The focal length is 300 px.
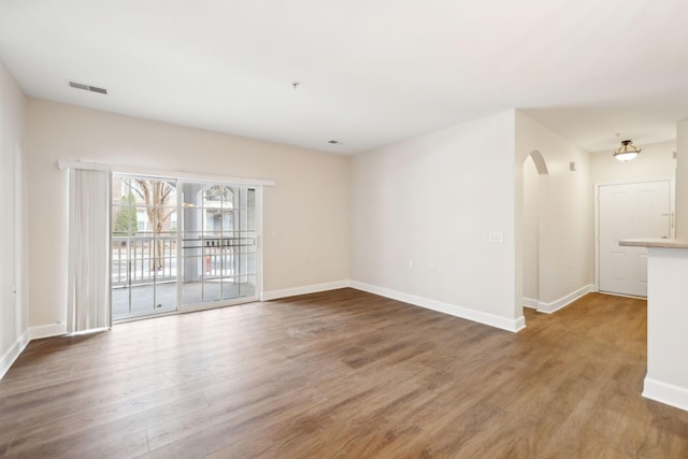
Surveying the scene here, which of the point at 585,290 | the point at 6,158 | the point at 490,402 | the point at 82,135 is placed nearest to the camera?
the point at 490,402

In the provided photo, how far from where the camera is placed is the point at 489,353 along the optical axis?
308 cm

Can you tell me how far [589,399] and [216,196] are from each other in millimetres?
5109

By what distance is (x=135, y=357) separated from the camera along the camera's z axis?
2973mm

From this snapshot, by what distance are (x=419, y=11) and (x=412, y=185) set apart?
10.5ft

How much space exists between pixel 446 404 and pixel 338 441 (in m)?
0.88

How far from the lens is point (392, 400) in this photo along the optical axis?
7.39ft

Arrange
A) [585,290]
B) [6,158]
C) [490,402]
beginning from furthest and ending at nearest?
[585,290] → [6,158] → [490,402]

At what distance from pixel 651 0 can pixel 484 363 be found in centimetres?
296

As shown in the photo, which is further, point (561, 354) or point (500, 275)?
point (500, 275)

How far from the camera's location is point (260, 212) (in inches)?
206

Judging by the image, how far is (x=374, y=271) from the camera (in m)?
5.81

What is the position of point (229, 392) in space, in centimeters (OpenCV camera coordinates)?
(-90, 129, 235)

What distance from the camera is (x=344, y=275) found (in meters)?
6.34

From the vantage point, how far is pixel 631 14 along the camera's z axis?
6.50ft

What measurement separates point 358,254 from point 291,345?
314cm

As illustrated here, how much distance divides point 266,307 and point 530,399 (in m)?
3.66

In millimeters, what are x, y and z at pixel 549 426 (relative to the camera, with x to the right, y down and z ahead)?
(1361, 1301, 1963)

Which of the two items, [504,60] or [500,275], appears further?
[500,275]

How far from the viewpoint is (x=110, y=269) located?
149 inches

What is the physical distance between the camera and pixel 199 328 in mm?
3818

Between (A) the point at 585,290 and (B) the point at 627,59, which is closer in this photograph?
(B) the point at 627,59

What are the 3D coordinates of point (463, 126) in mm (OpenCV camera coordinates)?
(1721, -1482, 4262)
